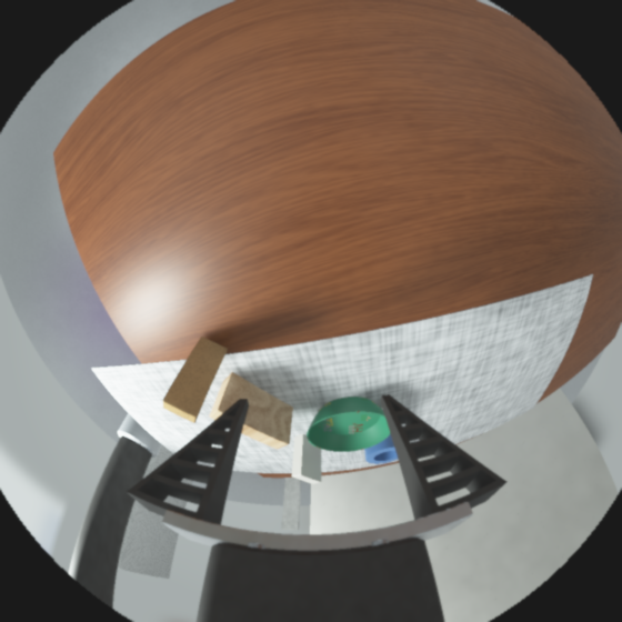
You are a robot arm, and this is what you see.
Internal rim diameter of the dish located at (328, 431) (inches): 3 inches
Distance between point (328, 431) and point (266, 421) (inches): 3 inches
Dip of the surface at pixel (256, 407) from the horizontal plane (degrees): 90°
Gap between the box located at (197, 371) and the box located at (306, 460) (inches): 5 inches
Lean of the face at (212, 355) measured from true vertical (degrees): 0°
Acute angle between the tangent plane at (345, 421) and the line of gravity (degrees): 90°
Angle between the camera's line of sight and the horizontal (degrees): 60°
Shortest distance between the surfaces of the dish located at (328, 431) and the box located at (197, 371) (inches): 3 inches
